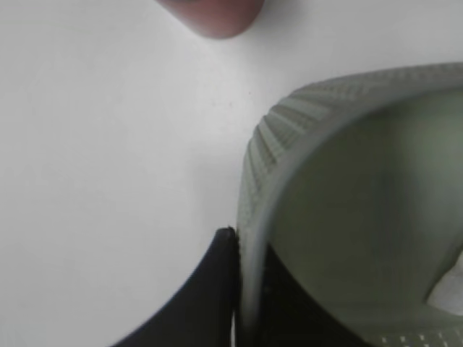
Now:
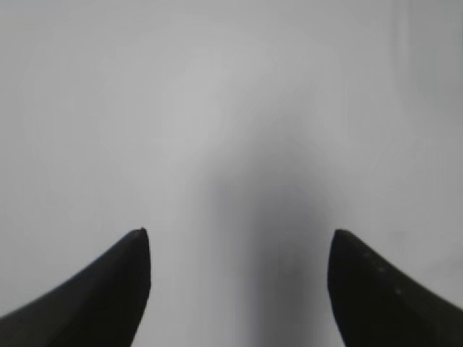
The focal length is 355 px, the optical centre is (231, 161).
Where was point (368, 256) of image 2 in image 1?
on the gripper
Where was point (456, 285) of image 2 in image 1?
out of view
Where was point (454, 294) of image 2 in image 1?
out of view
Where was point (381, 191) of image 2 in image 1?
out of view
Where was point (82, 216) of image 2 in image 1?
out of view
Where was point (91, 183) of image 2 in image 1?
out of view
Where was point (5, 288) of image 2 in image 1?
out of view
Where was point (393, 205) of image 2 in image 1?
out of view
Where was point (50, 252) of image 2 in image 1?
out of view
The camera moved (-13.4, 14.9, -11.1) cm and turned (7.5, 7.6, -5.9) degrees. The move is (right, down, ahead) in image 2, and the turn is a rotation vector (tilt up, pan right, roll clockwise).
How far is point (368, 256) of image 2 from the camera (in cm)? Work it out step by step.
In image 1: it moves with the camera, so can't triangulate
Depth ≈ 9.8 cm
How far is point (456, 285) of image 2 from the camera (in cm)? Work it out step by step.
In image 1: out of view, so can't triangulate
Depth ≈ 36.3 cm
